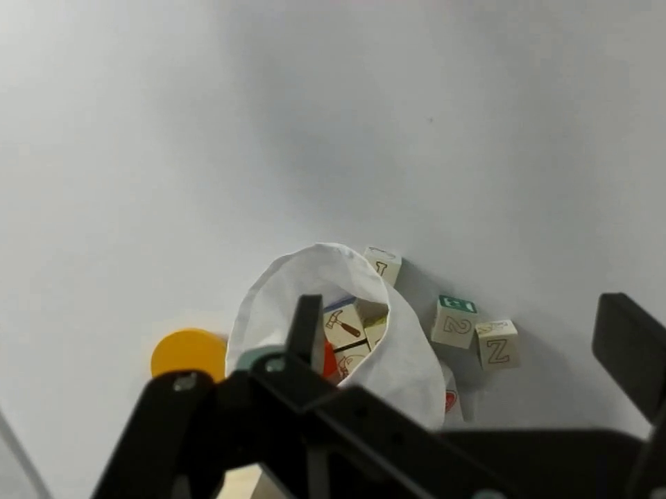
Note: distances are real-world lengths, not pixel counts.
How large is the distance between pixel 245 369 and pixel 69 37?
406mm

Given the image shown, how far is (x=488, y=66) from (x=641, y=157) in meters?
0.14

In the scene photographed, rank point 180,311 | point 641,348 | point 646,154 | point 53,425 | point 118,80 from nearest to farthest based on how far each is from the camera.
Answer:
point 641,348 < point 646,154 < point 118,80 < point 180,311 < point 53,425

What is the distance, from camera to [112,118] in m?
0.43

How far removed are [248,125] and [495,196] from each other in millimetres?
204

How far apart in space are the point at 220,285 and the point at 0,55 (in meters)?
0.26

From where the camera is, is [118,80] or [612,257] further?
[118,80]

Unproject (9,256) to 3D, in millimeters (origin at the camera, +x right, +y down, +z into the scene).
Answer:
(-283, 6, 466)

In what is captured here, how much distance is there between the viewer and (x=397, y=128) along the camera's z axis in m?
0.39

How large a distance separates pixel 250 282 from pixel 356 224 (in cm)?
10.5

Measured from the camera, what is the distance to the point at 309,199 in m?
0.41

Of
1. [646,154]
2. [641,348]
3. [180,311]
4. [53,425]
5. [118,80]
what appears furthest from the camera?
[53,425]

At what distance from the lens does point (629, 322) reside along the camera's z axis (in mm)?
135

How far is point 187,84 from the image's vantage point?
1.355 ft

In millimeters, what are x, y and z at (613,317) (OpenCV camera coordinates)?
(82, 20, 144)

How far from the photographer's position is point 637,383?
130 mm

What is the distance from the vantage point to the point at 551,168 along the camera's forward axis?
15.10 inches

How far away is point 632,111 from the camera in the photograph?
1.205 feet

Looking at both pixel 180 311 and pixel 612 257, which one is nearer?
pixel 612 257

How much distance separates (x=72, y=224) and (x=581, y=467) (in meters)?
0.46

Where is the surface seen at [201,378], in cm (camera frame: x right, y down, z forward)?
(-2.8, 2.8, 11.2)

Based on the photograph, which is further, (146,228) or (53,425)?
(53,425)

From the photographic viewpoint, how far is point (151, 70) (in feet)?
1.36
